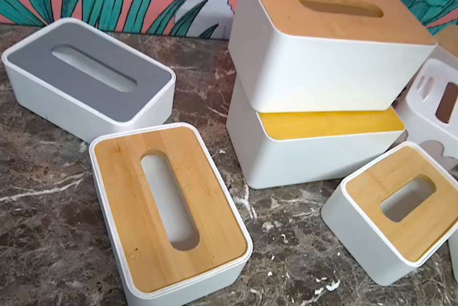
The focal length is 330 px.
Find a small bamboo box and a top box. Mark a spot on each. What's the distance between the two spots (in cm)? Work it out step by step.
Small bamboo box: at (182, 243), depth ~ 32.2 cm
Top box: at (329, 44), depth ~ 31.9 cm
Offset in the image plane ~ 23.0 cm
Depth offset = 32.2 - 31.9 = 0.3 cm
Distance = sqrt(offset in the image plane**2 + depth offset**2) = sqrt(23.0**2 + 0.3**2) = 23.0 cm
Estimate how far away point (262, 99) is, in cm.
36.2
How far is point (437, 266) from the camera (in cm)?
44.6
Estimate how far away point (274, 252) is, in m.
0.398
